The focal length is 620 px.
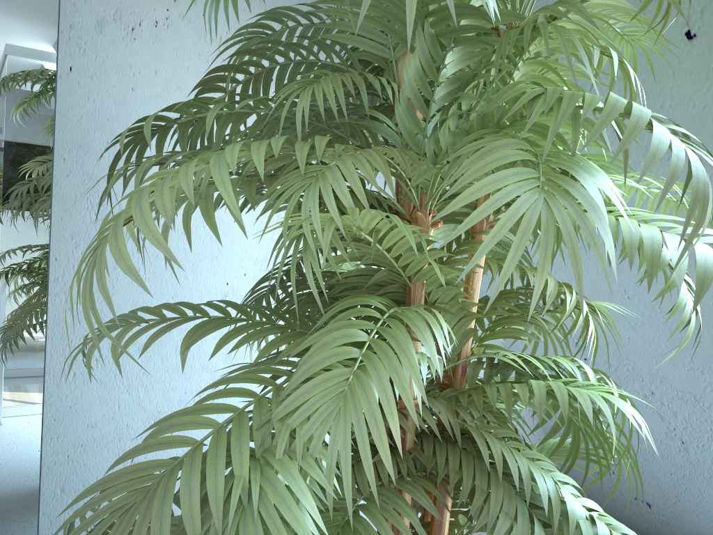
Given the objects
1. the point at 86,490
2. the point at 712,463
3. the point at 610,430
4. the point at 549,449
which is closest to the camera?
the point at 86,490

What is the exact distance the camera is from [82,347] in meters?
0.74

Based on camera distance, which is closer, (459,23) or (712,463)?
(459,23)

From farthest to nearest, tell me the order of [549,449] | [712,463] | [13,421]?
1. [712,463]
2. [13,421]
3. [549,449]

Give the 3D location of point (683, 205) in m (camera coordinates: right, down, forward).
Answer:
(0.55, -0.10, 1.03)

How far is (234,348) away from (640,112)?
1.59ft

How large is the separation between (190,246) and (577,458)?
0.73 metres

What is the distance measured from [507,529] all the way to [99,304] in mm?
1302

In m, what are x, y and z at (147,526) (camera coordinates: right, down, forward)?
(-0.18, 0.22, 0.54)

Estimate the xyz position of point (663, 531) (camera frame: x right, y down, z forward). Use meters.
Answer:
(1.22, 1.05, 2.45)

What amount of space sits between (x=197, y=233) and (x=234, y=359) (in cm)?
40

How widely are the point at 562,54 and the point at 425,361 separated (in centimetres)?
42

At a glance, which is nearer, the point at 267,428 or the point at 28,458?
the point at 267,428

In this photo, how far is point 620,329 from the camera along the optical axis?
1.94 metres

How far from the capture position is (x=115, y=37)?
1640mm

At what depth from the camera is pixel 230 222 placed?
1851 millimetres

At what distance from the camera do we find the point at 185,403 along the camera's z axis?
1.82m

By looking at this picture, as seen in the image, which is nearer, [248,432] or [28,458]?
[248,432]

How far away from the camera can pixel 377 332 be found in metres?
0.93

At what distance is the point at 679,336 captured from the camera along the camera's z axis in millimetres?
1774

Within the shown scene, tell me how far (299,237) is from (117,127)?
1.15 meters

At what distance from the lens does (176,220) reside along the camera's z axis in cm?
176

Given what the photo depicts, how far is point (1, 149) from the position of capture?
1531 mm
